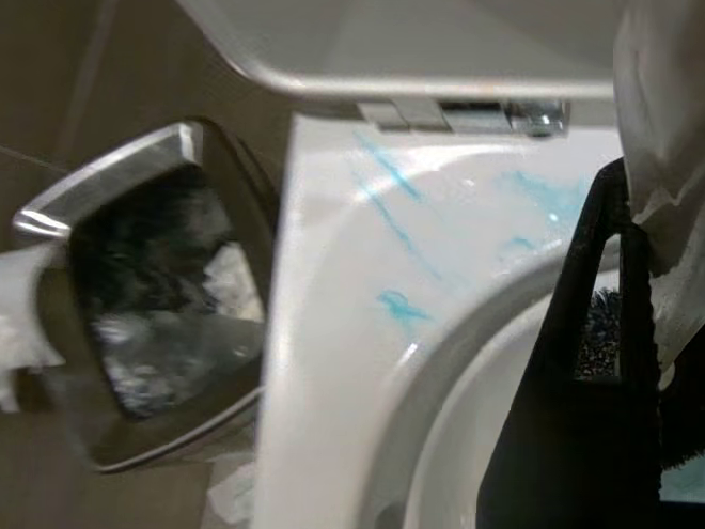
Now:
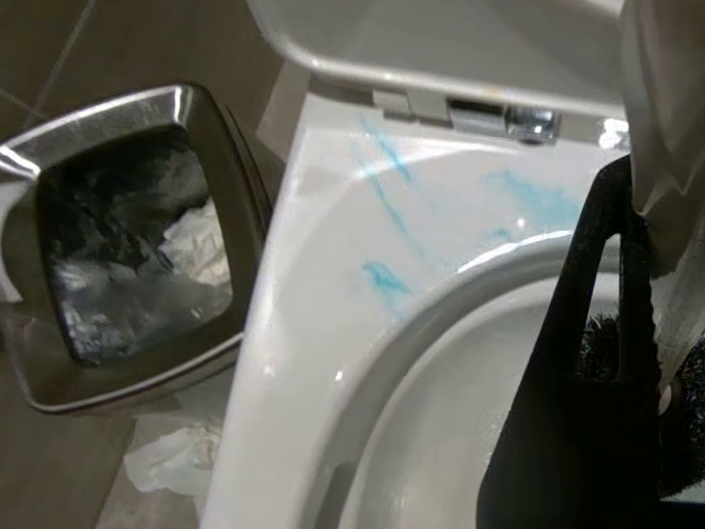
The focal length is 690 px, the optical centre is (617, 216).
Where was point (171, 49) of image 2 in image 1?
[178, 82]
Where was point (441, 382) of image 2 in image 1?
[485, 402]
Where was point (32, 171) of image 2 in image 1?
[59, 229]
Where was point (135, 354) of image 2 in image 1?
[185, 400]
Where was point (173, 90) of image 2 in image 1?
[179, 129]
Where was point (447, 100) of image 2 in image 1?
[439, 104]
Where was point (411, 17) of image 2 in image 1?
[376, 18]
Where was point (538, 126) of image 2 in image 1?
[546, 117]
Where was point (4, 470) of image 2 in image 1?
[92, 520]
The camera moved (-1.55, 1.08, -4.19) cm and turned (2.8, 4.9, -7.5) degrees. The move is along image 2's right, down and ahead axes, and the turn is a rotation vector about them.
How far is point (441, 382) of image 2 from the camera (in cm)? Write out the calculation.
In image 1: (485, 402)
Lens distortion: small
Corrected for the turn = (485, 402) rotated by (-2.8, -4.9, 7.5) degrees = (394, 420)
Shift in x = 394 - 441 = -47 px
Pixels from centre = 394 - 617 = -223 px
Depth = (focal length · move right - pixels from centre · move ahead) / shift = (690 · (-1.55) - (-223) · (-4.19)) / (-47) = (-1069.5 - 934.37) / (-47) = -2003.87 / (-47) = 42.6 cm
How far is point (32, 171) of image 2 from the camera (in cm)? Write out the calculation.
In image 1: (59, 229)
Lens distortion: too large to triangulate
Depth by eye ≈ 49.1 cm
